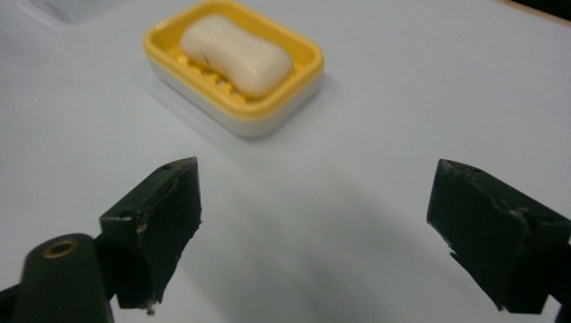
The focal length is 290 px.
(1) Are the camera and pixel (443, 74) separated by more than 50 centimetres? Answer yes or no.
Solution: no
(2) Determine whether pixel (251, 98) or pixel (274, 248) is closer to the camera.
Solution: Pixel (274, 248) is nearer the lens.
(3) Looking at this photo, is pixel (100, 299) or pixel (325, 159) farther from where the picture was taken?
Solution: I think pixel (325, 159).
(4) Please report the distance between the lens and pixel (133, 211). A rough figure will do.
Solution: It's 6 centimetres away.
